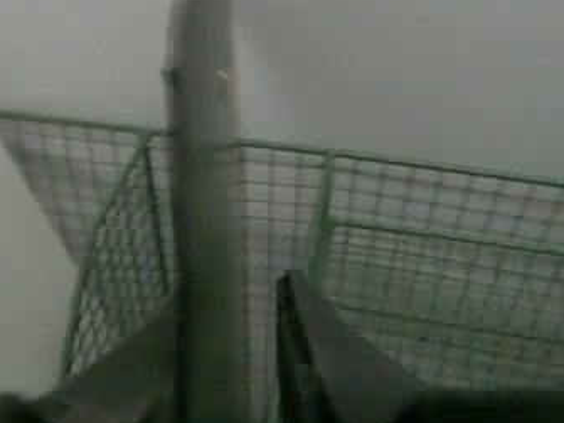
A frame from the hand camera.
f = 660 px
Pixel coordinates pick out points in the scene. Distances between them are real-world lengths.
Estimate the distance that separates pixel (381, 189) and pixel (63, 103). 15.5 centimeters
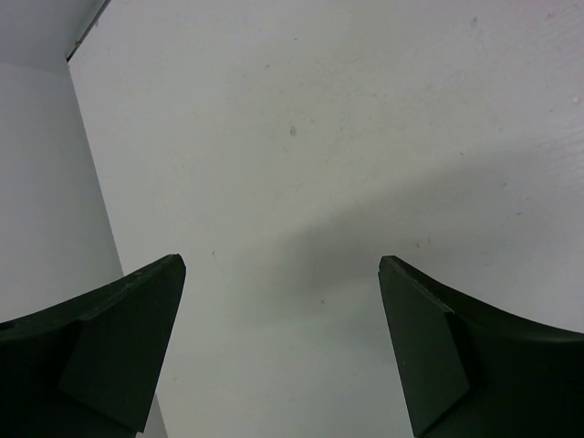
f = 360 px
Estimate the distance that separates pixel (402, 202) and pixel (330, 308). 9.7 centimeters
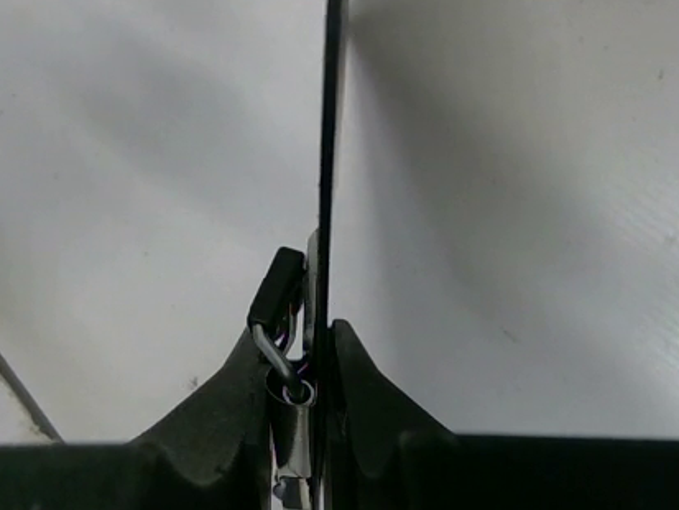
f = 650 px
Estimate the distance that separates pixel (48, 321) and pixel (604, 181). 40.1 centimeters
